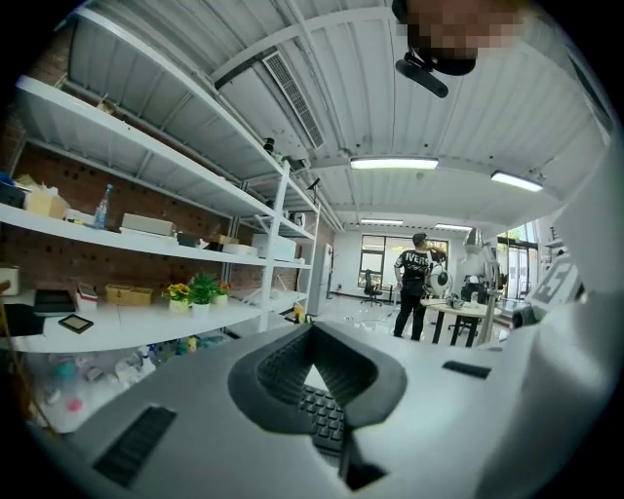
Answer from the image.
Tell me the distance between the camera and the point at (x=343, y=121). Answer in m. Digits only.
1.57
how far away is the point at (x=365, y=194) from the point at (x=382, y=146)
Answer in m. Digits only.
1.63
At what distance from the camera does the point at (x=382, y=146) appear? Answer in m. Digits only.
1.88
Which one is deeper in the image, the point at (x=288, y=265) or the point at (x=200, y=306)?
point at (x=288, y=265)
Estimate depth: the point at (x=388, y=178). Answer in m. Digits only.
2.65
